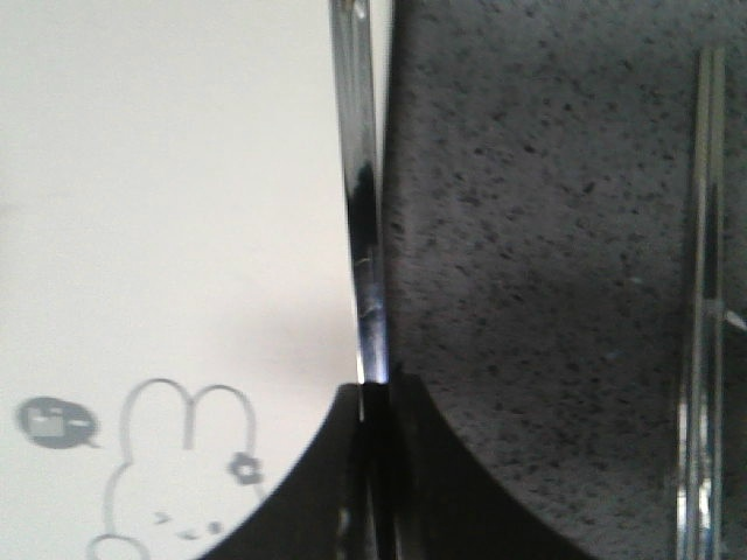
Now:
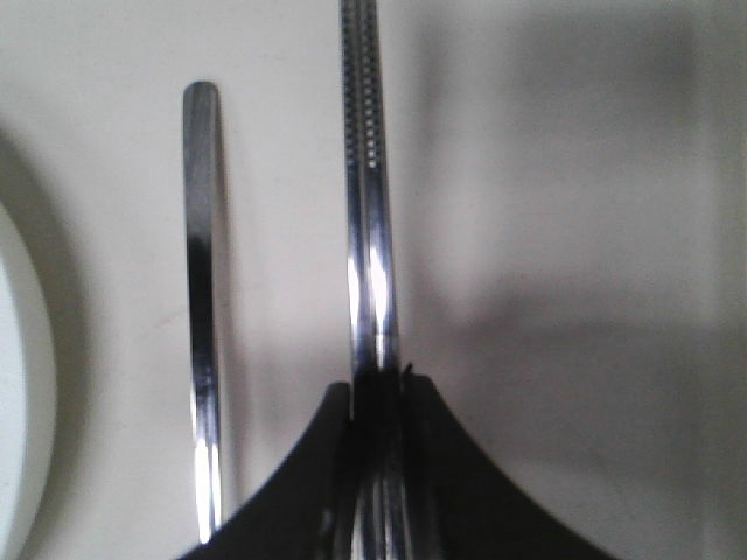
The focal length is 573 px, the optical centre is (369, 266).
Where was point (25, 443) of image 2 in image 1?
out of view
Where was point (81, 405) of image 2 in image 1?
out of view
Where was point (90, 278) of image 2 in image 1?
out of view
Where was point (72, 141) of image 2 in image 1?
out of view
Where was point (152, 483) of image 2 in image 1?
out of view
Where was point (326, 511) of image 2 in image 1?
on the gripper
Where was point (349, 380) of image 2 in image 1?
on the gripper
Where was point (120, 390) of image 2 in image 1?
out of view
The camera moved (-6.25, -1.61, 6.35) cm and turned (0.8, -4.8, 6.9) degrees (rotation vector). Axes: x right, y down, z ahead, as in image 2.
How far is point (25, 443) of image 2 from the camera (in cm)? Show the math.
Same point in image 1: out of view, so can't triangulate
Depth ≈ 14.4 cm
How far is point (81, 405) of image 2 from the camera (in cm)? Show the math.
Same point in image 1: out of view, so can't triangulate
Depth ≈ 16.3 cm
